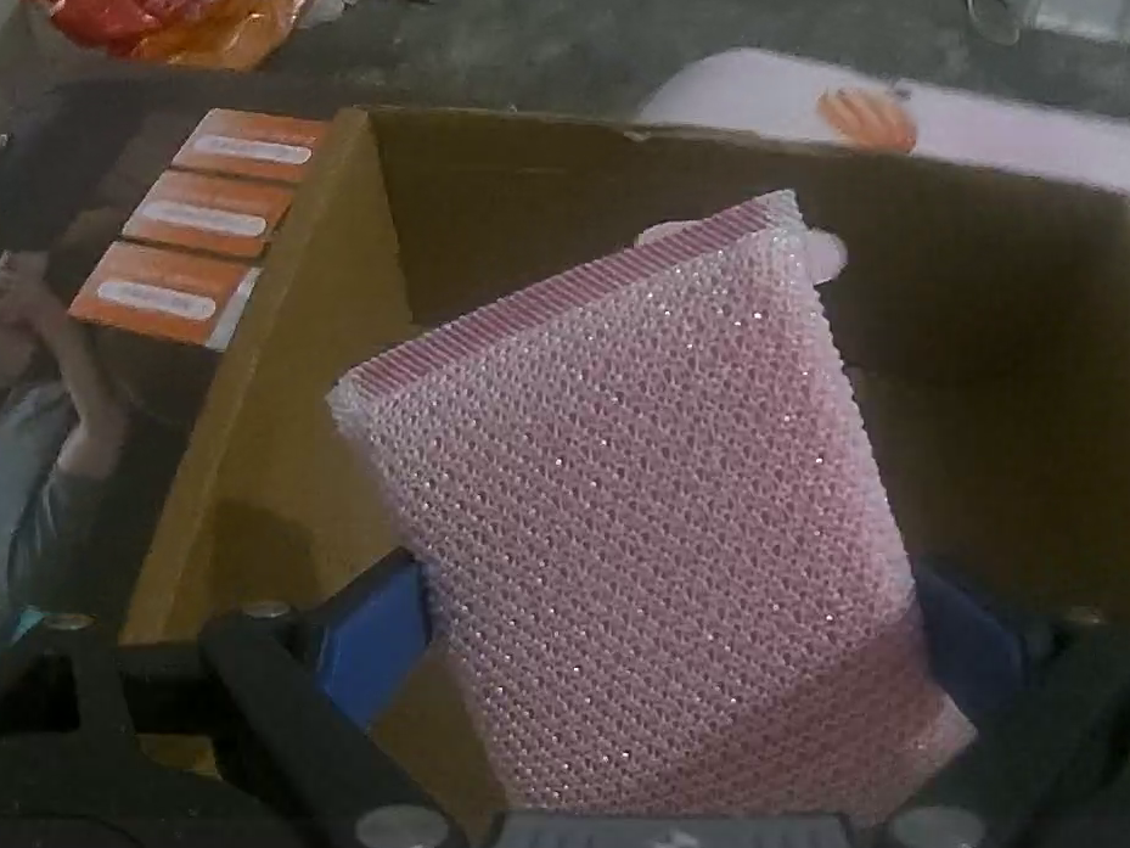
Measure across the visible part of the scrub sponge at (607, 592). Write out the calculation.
Real size ~ 6.7 cm
Opposite edges: (449, 664), (878, 472)
Size in the image = sqrt((878 - 449)**2 + (664 - 472)**2) = 470 px
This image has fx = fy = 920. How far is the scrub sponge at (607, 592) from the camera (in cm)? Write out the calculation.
Distance from the camera = focal length * real size / size in the image = 920 * 6.7 / 470 = 13.1 cm
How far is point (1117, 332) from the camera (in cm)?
29.5
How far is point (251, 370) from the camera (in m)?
0.23
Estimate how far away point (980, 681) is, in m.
0.11
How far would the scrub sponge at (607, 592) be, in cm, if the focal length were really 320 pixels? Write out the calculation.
Distance from the camera = focal length * real size / size in the image = 320 * 6.7 / 470 = 4.6 cm
